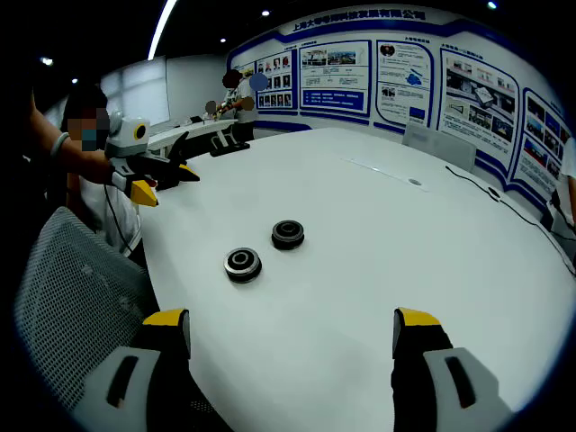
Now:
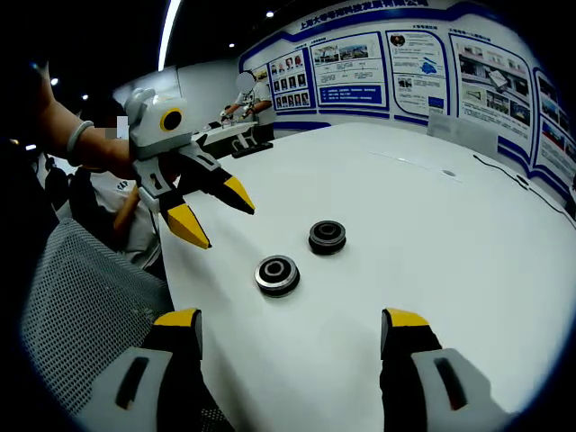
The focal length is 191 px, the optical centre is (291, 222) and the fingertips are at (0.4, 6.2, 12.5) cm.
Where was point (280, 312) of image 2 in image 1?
[244, 296]
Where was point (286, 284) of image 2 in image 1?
[249, 271]
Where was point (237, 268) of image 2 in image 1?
[208, 255]
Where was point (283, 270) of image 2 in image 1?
[247, 260]
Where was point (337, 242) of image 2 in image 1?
[296, 239]
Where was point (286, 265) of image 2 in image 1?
[250, 255]
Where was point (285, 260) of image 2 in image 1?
[250, 252]
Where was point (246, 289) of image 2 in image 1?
[215, 274]
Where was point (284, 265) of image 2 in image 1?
[249, 255]
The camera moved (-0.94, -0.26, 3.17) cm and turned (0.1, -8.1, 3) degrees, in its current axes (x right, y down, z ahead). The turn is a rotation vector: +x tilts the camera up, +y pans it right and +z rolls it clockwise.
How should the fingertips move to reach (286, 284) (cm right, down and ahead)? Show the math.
Same point in image 1: (249, 271)
Lens distortion: small
With the camera's turn undone = (249, 271) rotated by (-0.1, 8.1, -3) degrees = (279, 272)
Shift in y = 272 − 284 = -12 px
Pixels from centre = 272 − 222 = 50 px
Depth = (focal length × move down − pixels from centre × move ahead) / shift = (191 × (-0.26) − 50 × 3.17) / (-12) = (-49.66 − 158.5) / (-12) = -208.16 / (-12) = 17.3 cm
Right of the camera ≈ -0.5 cm
Down from the camera ≈ 5.8 cm
Offset = (right, down, depth) − fingertips = (-0.5, 5.8, 17.3) − (0.4, 6.2, 12.5) = (-0.9, -0.4, 4.8) cm
If I closed now, would that point be between the fingertips? no
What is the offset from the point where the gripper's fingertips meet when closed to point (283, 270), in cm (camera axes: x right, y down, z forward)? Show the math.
Same point in image 1: (247, 260)
Lens distortion: small
With the camera's turn undone = (247, 260) rotated by (-0.1, 8.1, -3) degrees = (277, 261)
Shift in y = 261 − 270 = -9 px, too small to triangulate
Depth by eye ≈ 17.5 cm
Right of the camera = (x − centre x) × depth / focal length = (283 − 291) × 17.5 / 191 = -0.7 cm
Down from the camera = (y − centre y) × depth / focal length = (270 − 222) × 17.5 / 191 = 4.4 cm
Offset = (right, down, depth) − fingertips = (-0.7, 4.4, 17.5) − (0.4, 6.2, 12.5) = (-1.1, -1.8, 5.0) cm
If I closed now, would that point be between the fingertips? no
